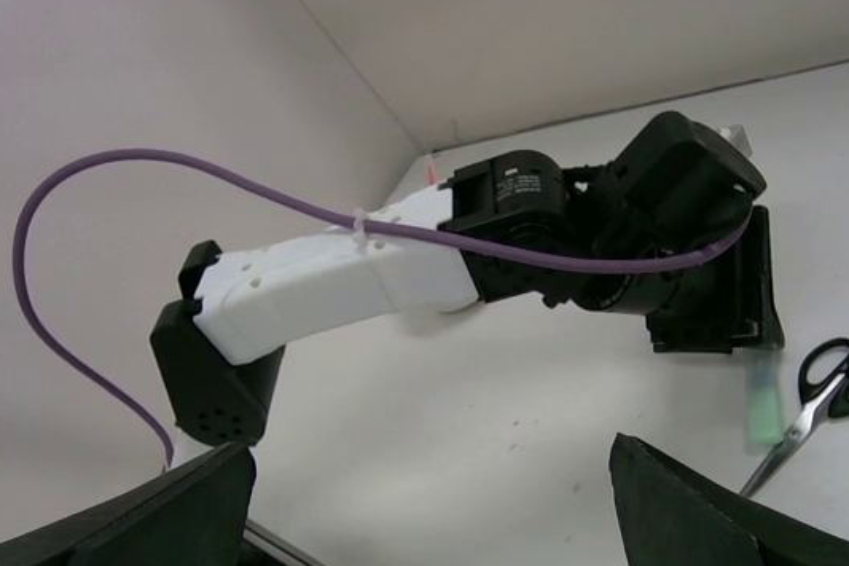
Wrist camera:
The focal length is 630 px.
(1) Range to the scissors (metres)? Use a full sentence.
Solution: The scissors appears at a camera distance of 0.45 m.
